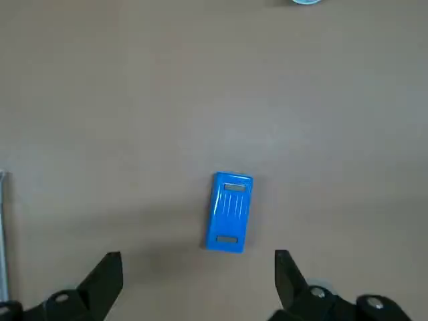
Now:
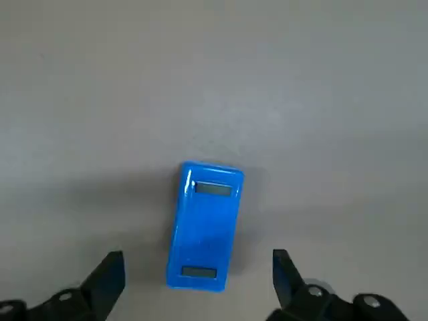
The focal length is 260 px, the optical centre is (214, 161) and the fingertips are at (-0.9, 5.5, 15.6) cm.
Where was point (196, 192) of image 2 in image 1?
[224, 190]
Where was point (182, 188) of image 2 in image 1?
[214, 189]
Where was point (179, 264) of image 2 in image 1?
[215, 234]
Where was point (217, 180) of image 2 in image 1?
[236, 182]
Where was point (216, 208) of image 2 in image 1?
[236, 200]
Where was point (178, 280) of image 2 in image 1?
[214, 244]
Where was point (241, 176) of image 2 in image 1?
[251, 180]
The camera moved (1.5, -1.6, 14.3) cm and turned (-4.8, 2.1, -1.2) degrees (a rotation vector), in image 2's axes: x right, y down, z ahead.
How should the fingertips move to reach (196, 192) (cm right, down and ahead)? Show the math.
Same point in image 1: (224, 190)
Lens distortion: small
Corrected for the turn = (224, 190) rotated by (4.8, -2.1, 1.2) degrees = (214, 168)
Parallax in y = 168 - 192 = -24 px
Pixels from centre = 168 - 161 = 7 px
Depth = (focal length · move down - pixels from centre · move ahead) / parallax = (260 · (-1.6) - 7 · 14.3) / (-24) = (-416 - 100.1) / (-24) = -516.1 / (-24) = 21.5 cm
Right of the camera = (x - centre x) · depth / focal length = (196 - 214) · 21.5 / 260 = -1.5 cm
Down from the camera = (y - centre y) · depth / focal length = (192 - 161) · 21.5 / 260 = 2.6 cm
From the fingertips = (right, down, depth) - fingertips = (-1.5, 2.6, 21.5) - (-0.9, 5.5, 15.6) = (-0.6, -2.9, 5.9) cm
If I closed now, would that point be between the fingertips? no
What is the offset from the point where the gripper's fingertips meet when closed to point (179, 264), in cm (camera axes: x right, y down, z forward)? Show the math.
Same point in image 1: (215, 234)
Lens distortion: small
Corrected for the turn = (215, 234) rotated by (4.8, -2.1, 1.2) degrees = (204, 211)
Parallax in y = 211 - 264 = -53 px
Pixels from centre = 211 - 161 = 50 px
Depth = (focal length · move down - pixels from centre · move ahead) / parallax = (260 · (-1.6) - 50 · 14.3) / (-53) = (-416 - 715) / (-53) = -1131 / (-53) = 21.3 cm
Right of the camera = (x - centre x) · depth / focal length = (179 - 214) · 21.3 / 260 = -2.9 cm
Down from the camera = (y - centre y) · depth / focal length = (264 - 161) · 21.3 / 260 = 8.4 cm
From the fingertips = (right, down, depth) - fingertips = (-2.9, 8.4, 21.3) - (-0.9, 5.5, 15.6) = (-2.0, 2.9, 5.7) cm
If I closed now, would that point be between the fingertips? no
